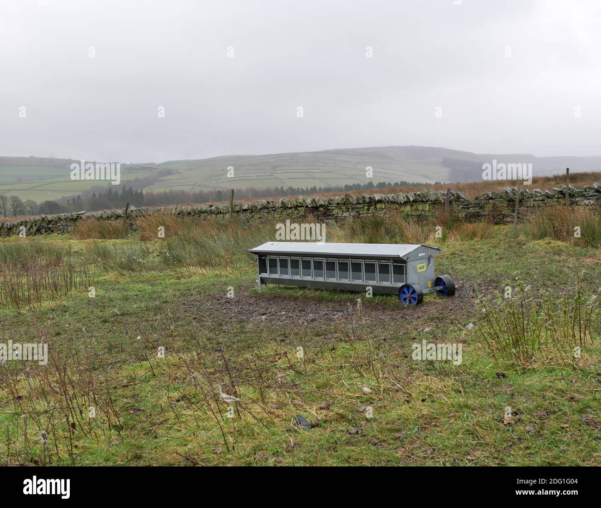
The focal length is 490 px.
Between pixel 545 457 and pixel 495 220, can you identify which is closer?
pixel 545 457

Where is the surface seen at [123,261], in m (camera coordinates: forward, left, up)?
(12.04, 4.32, -0.17)

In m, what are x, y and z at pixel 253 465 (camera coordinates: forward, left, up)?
(2.96, 0.28, -1.27)

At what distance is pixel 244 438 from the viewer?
10.9 feet

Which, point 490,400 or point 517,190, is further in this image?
point 517,190

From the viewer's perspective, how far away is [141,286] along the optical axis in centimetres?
996

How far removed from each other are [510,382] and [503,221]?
1095 centimetres

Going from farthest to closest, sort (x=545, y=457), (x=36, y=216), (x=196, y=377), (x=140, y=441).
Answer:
1. (x=36, y=216)
2. (x=196, y=377)
3. (x=140, y=441)
4. (x=545, y=457)

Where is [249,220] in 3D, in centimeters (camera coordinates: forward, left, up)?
(1644, 169, 110)

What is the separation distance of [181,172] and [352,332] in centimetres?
5691

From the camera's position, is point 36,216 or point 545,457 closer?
point 545,457

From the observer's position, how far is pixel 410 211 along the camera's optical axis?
14359mm

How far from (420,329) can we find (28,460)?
155 inches

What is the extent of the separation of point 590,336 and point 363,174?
1710 inches

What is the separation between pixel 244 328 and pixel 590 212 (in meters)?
8.73

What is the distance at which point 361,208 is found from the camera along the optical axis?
49.4ft

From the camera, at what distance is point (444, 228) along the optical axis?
13.0m

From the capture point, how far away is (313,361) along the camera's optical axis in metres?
4.64

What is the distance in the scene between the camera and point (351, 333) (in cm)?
558

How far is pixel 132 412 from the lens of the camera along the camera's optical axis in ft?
12.8

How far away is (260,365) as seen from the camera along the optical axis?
466cm

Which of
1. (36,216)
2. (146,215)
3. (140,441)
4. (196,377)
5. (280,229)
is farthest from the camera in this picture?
(36,216)

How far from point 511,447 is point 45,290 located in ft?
28.7
